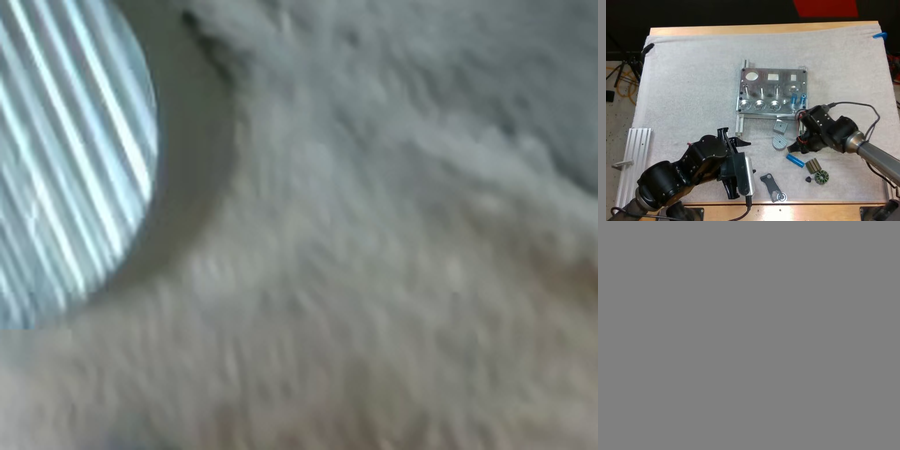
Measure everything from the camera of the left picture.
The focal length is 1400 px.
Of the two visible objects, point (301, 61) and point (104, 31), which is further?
point (301, 61)

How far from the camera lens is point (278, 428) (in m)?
0.192

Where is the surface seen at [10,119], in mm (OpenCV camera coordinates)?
(-33, -12, 165)

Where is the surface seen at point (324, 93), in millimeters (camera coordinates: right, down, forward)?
(3, -17, 185)

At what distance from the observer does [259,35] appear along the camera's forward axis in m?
0.186

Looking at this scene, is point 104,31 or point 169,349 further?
point 169,349

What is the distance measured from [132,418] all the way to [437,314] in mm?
46

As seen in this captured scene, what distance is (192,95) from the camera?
181 millimetres

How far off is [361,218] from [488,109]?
0.022 metres

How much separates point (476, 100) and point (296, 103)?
0.024 meters

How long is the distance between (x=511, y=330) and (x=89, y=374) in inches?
2.34

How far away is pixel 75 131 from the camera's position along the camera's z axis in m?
0.164

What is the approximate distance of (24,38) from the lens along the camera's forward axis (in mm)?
164

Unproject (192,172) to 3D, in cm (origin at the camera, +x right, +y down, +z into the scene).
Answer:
(-1.4, -0.7, 18.2)

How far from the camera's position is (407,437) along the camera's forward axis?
0.617 ft

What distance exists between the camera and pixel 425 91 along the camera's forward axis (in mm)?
182

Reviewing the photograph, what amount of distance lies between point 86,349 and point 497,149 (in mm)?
64

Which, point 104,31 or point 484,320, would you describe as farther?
point 484,320

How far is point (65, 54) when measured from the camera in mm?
163

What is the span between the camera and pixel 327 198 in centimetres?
18.7
